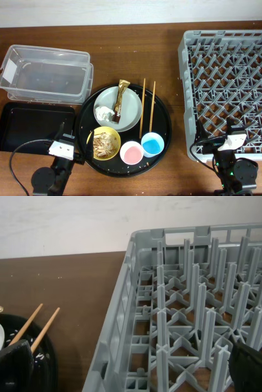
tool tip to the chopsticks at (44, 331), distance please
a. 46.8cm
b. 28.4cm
b
